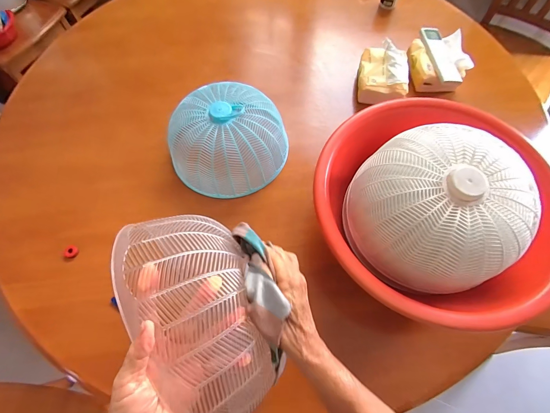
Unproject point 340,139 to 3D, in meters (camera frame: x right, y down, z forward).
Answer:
(0.107, -0.110, 0.477)

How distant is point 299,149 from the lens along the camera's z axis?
2.051ft

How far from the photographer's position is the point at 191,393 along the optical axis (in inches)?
10.66

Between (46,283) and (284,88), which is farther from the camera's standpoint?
(284,88)

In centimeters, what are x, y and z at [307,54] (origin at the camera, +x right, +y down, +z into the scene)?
(8.5, -39.2, 75.2)

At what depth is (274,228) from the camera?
0.551 m

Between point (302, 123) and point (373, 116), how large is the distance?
20.8 cm

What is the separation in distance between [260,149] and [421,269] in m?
0.318

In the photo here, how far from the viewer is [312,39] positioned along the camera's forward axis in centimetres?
79.1

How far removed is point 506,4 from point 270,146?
1313mm

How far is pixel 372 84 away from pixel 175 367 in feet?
2.027

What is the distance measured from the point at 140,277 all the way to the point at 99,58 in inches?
27.41

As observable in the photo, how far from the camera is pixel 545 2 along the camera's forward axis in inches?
42.62

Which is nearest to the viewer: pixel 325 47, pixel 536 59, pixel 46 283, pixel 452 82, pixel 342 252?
pixel 342 252

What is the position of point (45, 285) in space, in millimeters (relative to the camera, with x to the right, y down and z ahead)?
(-400, 138, 511)

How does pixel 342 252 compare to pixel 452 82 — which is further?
pixel 452 82

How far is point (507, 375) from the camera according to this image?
1245 millimetres

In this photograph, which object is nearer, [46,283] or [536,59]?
[46,283]

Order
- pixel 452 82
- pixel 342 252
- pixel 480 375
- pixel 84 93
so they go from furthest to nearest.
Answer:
1. pixel 480 375
2. pixel 84 93
3. pixel 452 82
4. pixel 342 252

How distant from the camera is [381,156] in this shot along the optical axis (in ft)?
1.397

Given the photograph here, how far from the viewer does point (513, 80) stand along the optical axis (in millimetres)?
645

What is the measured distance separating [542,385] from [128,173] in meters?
1.648

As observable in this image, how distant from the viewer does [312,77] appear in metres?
0.714
